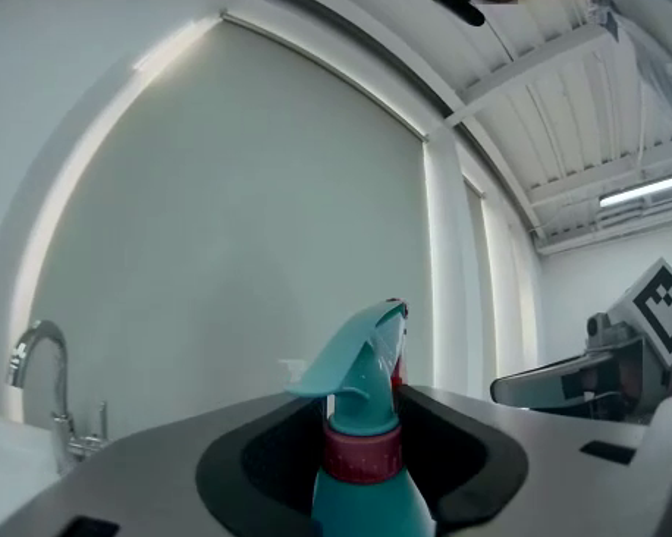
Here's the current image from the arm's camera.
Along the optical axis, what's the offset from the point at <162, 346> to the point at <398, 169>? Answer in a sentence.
It's 74 cm deeper.
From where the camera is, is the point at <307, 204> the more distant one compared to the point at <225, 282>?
yes
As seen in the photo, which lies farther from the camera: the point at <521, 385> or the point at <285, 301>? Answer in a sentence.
The point at <285, 301>, it's more distant.
